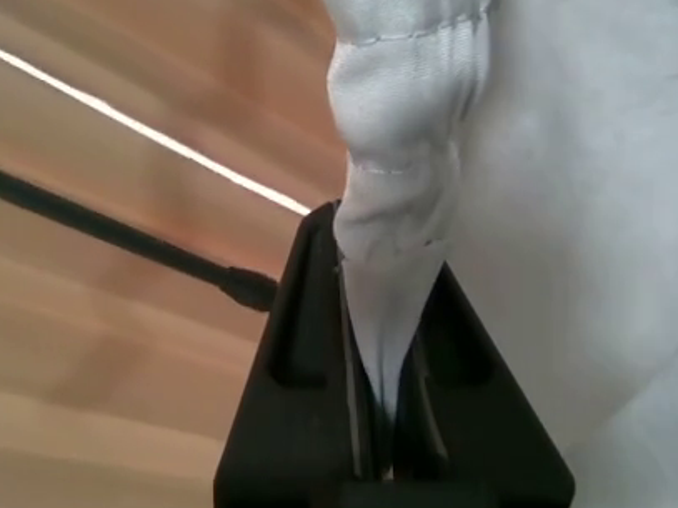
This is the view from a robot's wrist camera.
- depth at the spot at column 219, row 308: 0.818 meters
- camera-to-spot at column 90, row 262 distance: 0.707 meters
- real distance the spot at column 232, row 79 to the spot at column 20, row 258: 0.360 meters
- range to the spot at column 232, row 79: 0.726 meters
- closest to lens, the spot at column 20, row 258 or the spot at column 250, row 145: the spot at column 20, row 258
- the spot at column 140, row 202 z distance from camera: 0.718 meters
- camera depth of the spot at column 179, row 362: 0.811 meters
